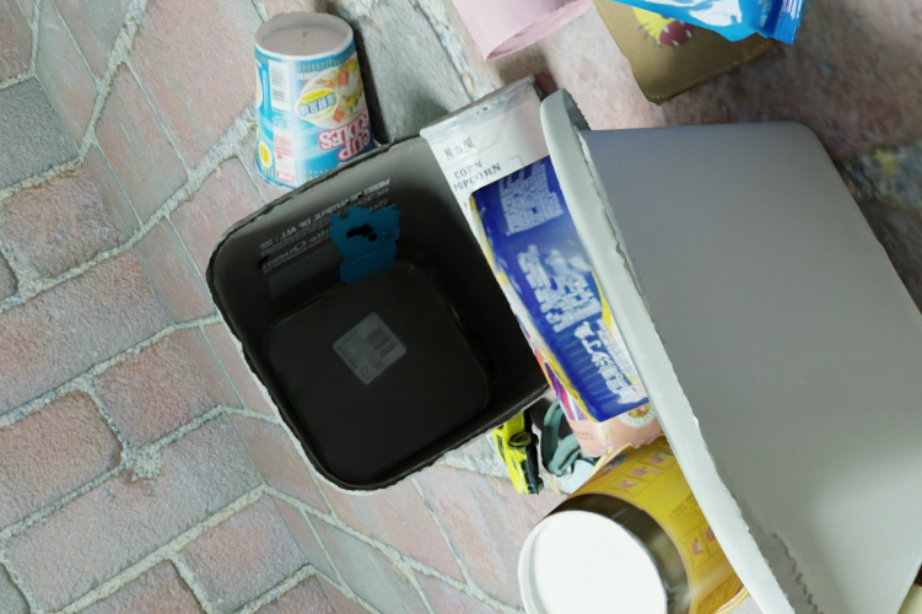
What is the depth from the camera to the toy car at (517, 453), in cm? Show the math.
Opposite edges: (510, 418), (535, 494)
Physical size across the line of sight ≈ 6.1 cm
Size in pixels = √((535 − 510)² + (494 − 418)²) = 80 px
Focal length ≈ 1130 px
Depth = focal length × physical size ÷ size in pixels = 1130 × 6.1 ÷ 80 = 86.2 cm
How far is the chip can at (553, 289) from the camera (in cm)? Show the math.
Opposite edges: (473, 102), (644, 444)
Physical size across the line of sight ≈ 22.2 cm
Size in pixels = √((644 − 473)² + (444 − 102)²) = 382 px
Depth = focal length × physical size ÷ size in pixels = 1130 × 22.2 ÷ 382 = 65.7 cm
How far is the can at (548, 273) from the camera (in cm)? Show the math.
Opposite edges: (506, 175), (608, 420)
Physical size across the line of sight ≈ 12.3 cm
Size in pixels = √((608 − 506)² + (420 − 175)²) = 265 px
Depth = focal length × physical size ÷ size in pixels = 1130 × 12.3 ÷ 265 = 52.4 cm
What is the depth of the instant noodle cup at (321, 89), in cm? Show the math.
Opposite edges: (297, 11), (297, 187)
Physical size across the line of sight ≈ 13.1 cm
Size in pixels = 187 − 11 = 176 px
Depth = focal length × physical size ÷ size in pixels = 1130 × 13.1 ÷ 176 = 84.1 cm
